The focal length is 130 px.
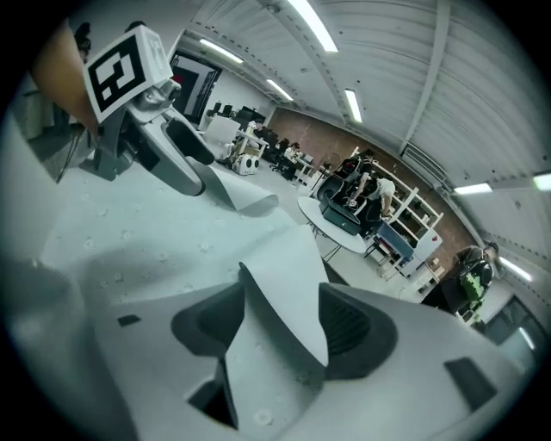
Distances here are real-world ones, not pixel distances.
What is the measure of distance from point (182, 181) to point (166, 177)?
17 millimetres

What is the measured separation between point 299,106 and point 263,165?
3.082 m

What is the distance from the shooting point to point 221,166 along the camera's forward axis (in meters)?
2.406

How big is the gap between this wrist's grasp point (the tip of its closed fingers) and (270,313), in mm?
150

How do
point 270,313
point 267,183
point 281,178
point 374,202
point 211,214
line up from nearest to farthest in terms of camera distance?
1. point 270,313
2. point 211,214
3. point 374,202
4. point 267,183
5. point 281,178

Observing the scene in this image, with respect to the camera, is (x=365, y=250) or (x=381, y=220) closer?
(x=365, y=250)

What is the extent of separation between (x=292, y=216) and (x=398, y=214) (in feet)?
9.636

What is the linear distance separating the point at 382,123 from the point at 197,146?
4294 mm

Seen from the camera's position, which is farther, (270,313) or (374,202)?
(374,202)

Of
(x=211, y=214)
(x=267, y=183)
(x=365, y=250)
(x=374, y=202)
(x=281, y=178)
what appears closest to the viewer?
(x=211, y=214)

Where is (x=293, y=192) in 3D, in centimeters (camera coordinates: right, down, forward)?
(32.4, -68.5, 333.5)

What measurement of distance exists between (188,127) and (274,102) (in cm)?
694.4

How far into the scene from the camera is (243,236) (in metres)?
0.314

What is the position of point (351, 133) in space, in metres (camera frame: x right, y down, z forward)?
(2.403, -2.908, 3.620)

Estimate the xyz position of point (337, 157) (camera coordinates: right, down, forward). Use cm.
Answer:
(163.3, -176.2, 334.6)

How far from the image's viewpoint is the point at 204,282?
0.610 feet

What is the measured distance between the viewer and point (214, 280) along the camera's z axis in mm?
198

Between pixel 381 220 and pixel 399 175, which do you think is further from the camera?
pixel 399 175

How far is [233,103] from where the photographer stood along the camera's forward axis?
401.3cm

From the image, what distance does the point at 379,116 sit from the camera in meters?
2.251

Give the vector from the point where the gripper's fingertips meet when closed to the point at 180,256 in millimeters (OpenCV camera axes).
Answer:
(-174, 15, 89)

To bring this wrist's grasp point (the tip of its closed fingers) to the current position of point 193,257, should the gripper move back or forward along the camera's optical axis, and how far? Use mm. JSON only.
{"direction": "forward", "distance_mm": 101}

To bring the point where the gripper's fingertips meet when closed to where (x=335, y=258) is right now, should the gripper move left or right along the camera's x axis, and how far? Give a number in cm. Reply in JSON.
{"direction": "right", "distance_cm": 81.6}

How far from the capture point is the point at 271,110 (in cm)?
500.3

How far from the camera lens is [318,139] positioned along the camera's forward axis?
14.300 ft

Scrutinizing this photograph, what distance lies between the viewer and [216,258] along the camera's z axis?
232 mm

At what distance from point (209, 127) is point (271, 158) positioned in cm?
360.7
